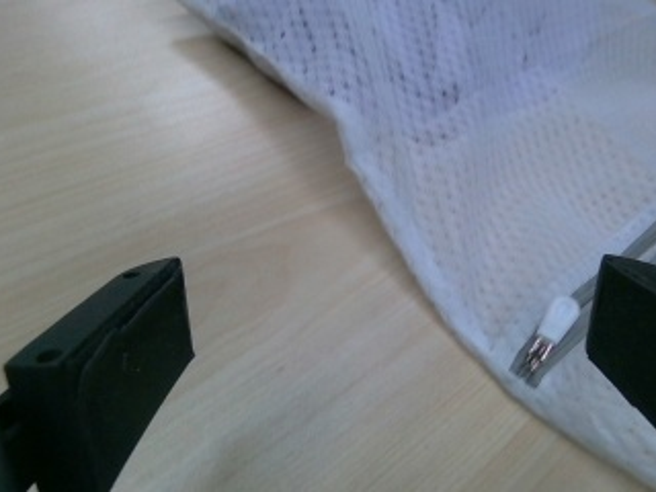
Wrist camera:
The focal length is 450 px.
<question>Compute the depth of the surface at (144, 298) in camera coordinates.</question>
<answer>7.7 centimetres</answer>
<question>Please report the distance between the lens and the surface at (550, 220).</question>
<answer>20.8 centimetres</answer>
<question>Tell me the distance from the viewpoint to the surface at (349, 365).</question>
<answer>16.0 centimetres</answer>
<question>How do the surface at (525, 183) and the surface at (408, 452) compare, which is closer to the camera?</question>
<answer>The surface at (408, 452)</answer>
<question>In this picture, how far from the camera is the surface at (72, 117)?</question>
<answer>21.8 centimetres</answer>
